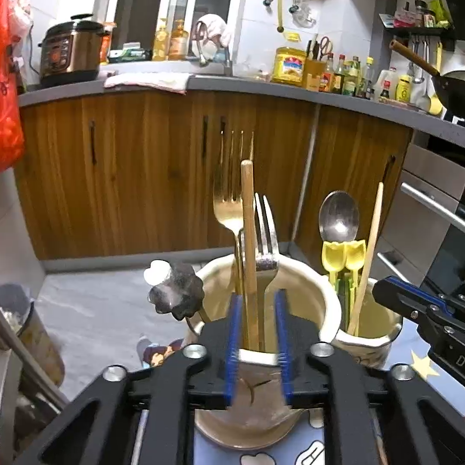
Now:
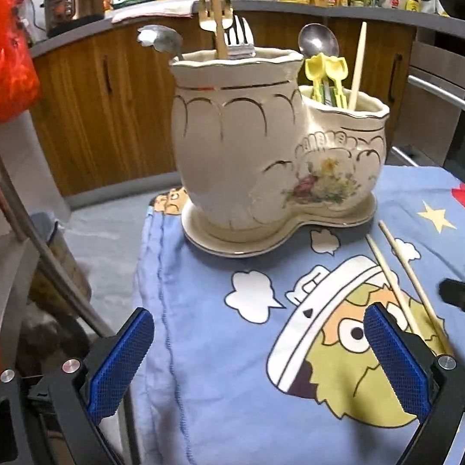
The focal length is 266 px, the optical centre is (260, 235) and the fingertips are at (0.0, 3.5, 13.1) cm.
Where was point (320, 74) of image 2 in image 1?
[339, 267]
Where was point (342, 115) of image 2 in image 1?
[363, 346]
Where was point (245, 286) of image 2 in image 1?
out of view
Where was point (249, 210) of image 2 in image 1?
[262, 421]
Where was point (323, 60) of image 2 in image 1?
[342, 250]
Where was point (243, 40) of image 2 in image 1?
[268, 247]
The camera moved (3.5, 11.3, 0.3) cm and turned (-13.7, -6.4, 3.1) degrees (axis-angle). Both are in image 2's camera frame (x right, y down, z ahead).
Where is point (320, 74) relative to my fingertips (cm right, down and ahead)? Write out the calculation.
In image 1: (339, 267)
Lens distortion: too large to triangulate
Depth ~ 19.8 cm
Right of the camera ~ 5.2 cm
Down from the camera ~ -14.1 cm
Offset = (right, down, depth) - fingertips = (5.2, -14.1, 19.8) - (0.0, 3.5, 13.1) = (5.2, -17.6, 6.7) cm
Between the fingers? no
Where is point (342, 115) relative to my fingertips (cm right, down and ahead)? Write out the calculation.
In image 1: (363, 346)
Lens distortion: too large to triangulate
Depth ~ 15.9 cm
Right of the camera ~ 5.5 cm
Down from the camera ~ -8.0 cm
Offset = (right, down, depth) - fingertips = (5.5, -8.0, 15.9) - (0.0, 3.5, 13.1) = (5.5, -11.5, 2.8) cm
Between the fingers? no
